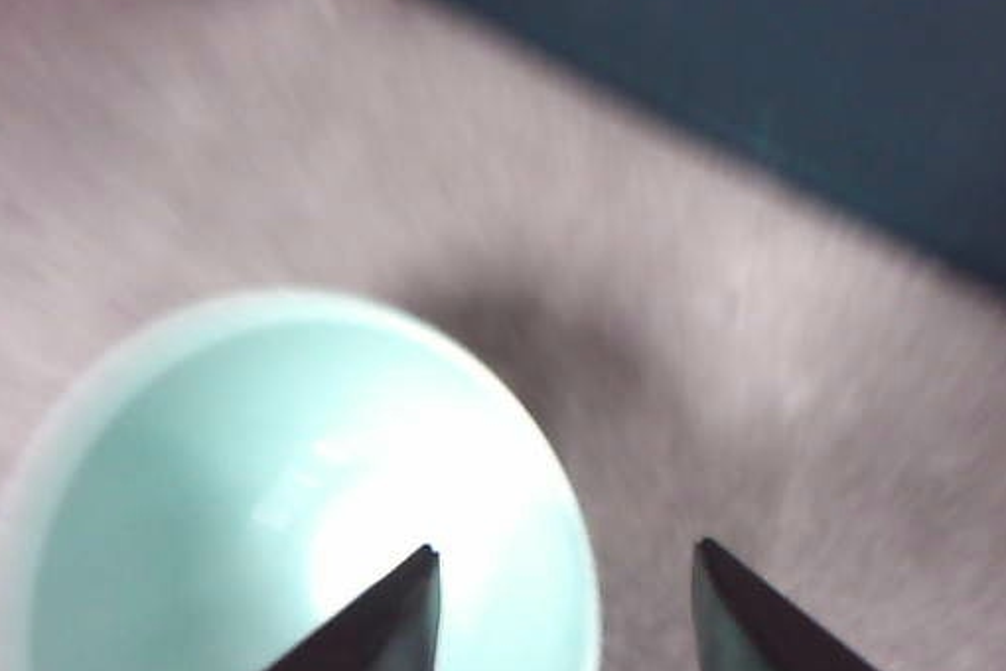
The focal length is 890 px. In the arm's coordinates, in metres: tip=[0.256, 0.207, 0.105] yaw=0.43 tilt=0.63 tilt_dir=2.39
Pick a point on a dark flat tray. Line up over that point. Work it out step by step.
Dark flat tray: pixel (862, 64)
Going straight down, the gripper lands at: (661, 562)
Error right in the image ≈ 0.049 m
Error up in the image ≈ 0.113 m
Image right, in the arm's axes = (cos(yaw), sin(yaw)) = (cos(0.43), sin(0.43)) = (0.909, 0.417)
Image up, in the arm's axes = (-sin(yaw), cos(yaw)) = (-0.417, 0.909)
Move = error right × image right + error up × image up = 0.049 × (0.909, 0.417) + 0.113 × (-0.417, 0.909) = (-0.003, 0.123) m
Target = tip + move = (0.256, 0.207) + (-0.003, 0.123) = (0.253, 0.330) m
Length of the move = √((-0.003)² + 0.123²) = 0.123 m
Lined up to begin with (within 0.02 m)? 0.123 ≥ 0.02, so no
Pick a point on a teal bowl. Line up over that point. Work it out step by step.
Teal bowl: pixel (172, 539)
Going straight down, the gripper lands at: (661, 562)
Error right in the image ≈ -0.107 m
Error up in the image ≈ 0.004 m
Image right, in the arm's axes = (cos(yaw), sin(yaw)) = (cos(0.43), sin(0.43)) = (0.909, 0.417)
Image up, in the arm's axes = (-sin(yaw), cos(yaw)) = (-0.417, 0.909)
Move = error right × image right + error up × image up = -0.107 × (0.909, 0.417) + 0.004 × (-0.417, 0.909) = (-0.099, -0.041) m
Target = tip + move = (0.256, 0.207) + (-0.099, -0.041) = (0.157, 0.166) m
Length of the move = √((-0.099)² + (-0.041)²) = 0.107 m
Lined up to begin with (within 0.02 m)? 0.107 ≥ 0.02, so no
